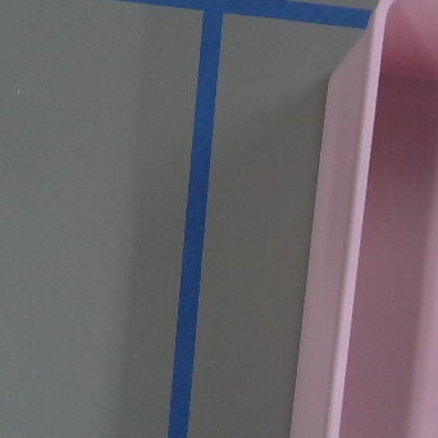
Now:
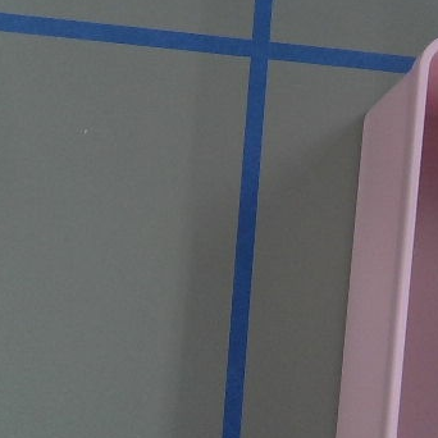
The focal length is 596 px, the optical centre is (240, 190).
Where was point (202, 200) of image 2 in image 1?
[149, 169]
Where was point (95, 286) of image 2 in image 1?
[31, 262]
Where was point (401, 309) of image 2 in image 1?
[348, 293]
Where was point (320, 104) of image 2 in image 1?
[281, 64]
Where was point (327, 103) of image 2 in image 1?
[288, 62]
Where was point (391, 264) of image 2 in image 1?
[341, 242]
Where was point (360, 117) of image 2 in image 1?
[325, 78]
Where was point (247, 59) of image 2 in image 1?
[200, 13]
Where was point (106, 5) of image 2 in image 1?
out of view
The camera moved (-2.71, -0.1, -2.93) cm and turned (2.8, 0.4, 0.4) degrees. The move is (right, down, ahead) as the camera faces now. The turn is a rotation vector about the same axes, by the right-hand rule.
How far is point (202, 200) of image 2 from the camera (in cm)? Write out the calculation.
In image 1: (149, 169)
Lens distortion: small
With the camera's turn undone = (149, 169) rotated by (-2.8, -0.4, -0.4) degrees = (145, 199)
Disparity in x = 145 - 202 = -57 px
Pixels from centre = 145 - 240 = -95 px
Depth = (focal length × move right - pixels from centre × move ahead) / disparity = (596 × (-2.71) - (-95) × (-2.93)) / (-57) = (-1615.16 - 278.35) / (-57) = -1893.51 / (-57) = 33.2 cm
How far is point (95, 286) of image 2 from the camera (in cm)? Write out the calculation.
In image 1: (31, 262)
Lens distortion: small
With the camera's turn undone = (31, 262) rotated by (-2.8, -0.4, -0.4) degrees = (25, 293)
Disparity in x = 25 - 95 = -70 px
Pixels from centre = 25 - 240 = -215 px
Depth = (focal length × move right - pixels from centre × move ahead) / disparity = (596 × (-2.71) - (-215) × (-2.93)) / (-70) = (-1615.16 - 629.95) / (-70) = -2245.11 / (-70) = 32.1 cm
